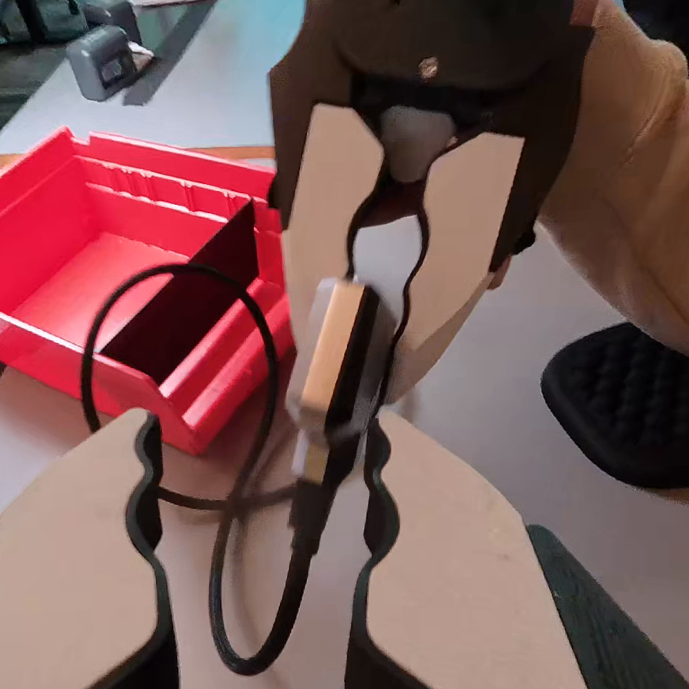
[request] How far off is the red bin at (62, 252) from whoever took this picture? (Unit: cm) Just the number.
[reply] 55.3
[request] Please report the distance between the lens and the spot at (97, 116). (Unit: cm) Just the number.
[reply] 75.6
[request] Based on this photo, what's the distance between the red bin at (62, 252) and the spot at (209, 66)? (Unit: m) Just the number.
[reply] 0.400
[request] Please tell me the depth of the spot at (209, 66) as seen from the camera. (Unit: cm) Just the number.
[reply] 83.0
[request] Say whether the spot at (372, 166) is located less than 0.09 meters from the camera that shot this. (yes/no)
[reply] No
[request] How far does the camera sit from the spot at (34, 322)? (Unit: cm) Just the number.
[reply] 49.9
